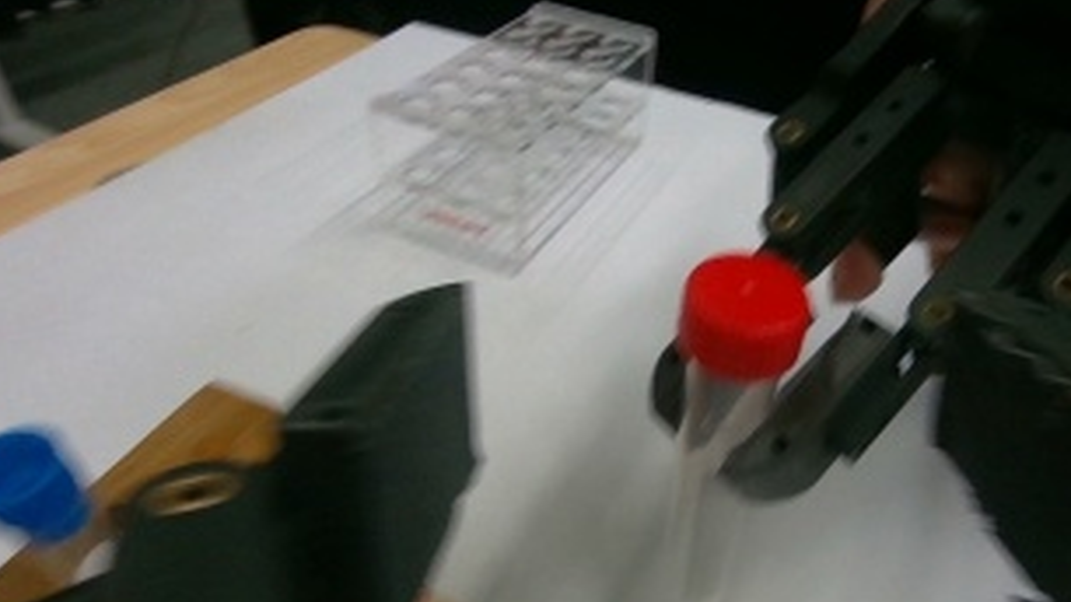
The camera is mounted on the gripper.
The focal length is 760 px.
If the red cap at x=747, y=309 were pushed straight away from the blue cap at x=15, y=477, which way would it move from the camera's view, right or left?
Right.
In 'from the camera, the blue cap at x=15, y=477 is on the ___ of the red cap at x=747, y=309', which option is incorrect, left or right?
Right.
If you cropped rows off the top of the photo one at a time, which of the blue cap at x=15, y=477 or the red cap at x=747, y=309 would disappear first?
The red cap.
